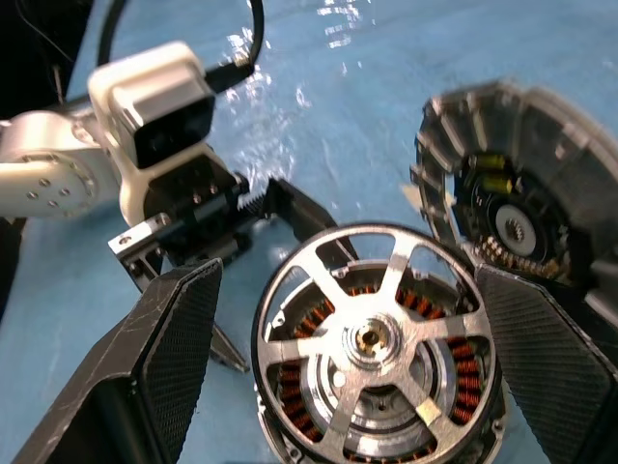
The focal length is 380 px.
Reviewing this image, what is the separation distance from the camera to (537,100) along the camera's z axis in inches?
3.30

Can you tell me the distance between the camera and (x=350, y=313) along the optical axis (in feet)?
0.41

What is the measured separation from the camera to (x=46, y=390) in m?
0.20

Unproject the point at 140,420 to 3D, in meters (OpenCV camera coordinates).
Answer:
(-0.026, 0.030, 0.061)

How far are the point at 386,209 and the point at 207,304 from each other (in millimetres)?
164

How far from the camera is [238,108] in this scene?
335mm

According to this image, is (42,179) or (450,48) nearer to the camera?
(42,179)

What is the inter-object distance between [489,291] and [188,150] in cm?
15.3

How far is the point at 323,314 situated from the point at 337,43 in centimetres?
33.3

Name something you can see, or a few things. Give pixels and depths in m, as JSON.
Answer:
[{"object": "spoked rotor", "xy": [377, 338], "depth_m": 0.121}]

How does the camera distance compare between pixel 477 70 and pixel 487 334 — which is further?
pixel 477 70

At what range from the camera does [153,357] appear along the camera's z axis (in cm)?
6.3

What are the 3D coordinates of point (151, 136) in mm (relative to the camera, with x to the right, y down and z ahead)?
(-63, -40, 154)

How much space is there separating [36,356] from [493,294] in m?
0.24

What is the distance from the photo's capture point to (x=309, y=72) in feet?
1.17

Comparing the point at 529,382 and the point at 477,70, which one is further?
the point at 477,70

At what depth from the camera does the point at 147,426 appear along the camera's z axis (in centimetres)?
6.2

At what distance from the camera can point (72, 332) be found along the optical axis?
0.711ft
